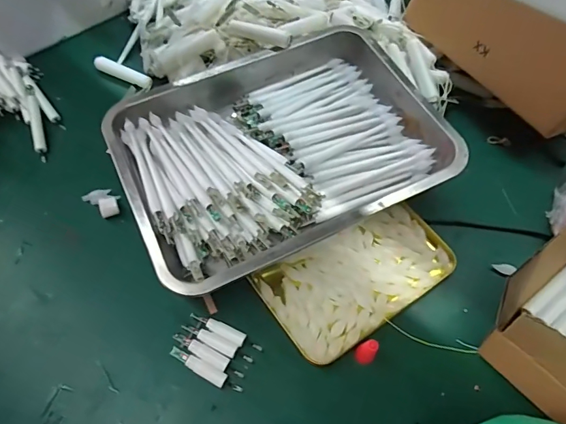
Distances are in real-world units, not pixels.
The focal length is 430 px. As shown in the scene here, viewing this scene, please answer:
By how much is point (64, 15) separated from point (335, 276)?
574mm

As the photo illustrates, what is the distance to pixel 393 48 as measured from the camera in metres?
0.592

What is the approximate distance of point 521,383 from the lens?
14.88 inches

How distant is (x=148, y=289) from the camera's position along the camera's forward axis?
459 millimetres

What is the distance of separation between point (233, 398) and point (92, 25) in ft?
2.038

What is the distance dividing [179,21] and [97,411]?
1.686 ft

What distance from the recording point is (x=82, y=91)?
2.036 feet

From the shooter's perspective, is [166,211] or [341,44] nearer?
[166,211]

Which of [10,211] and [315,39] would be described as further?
[315,39]

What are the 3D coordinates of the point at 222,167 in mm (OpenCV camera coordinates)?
(-67, -49, 477)

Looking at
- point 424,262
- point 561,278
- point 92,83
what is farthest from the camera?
point 92,83

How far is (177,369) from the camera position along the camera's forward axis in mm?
412

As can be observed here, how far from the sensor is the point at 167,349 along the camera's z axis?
42.0 centimetres

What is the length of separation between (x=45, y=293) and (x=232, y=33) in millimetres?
406

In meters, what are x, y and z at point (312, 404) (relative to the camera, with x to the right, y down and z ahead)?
(0.027, 0.178, 0.401)

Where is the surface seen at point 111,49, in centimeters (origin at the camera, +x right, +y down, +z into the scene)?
(-26.4, -25.0, 66.4)

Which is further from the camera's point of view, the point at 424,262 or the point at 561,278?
the point at 424,262

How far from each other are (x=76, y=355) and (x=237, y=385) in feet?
0.528

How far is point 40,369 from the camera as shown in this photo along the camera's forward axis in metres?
0.411

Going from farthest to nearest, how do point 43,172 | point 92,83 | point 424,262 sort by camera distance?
point 92,83, point 43,172, point 424,262

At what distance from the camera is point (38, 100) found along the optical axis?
58.2 centimetres

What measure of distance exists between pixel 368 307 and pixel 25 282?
36.2 cm

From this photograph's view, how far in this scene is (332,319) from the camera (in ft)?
1.425
